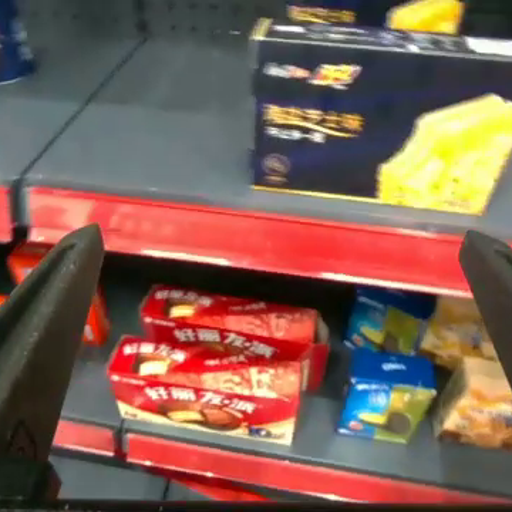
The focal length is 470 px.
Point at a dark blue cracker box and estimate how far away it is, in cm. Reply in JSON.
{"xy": [391, 391], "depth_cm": 46.9}
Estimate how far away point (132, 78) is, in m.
0.405
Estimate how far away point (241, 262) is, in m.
0.290
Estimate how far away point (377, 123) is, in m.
0.247
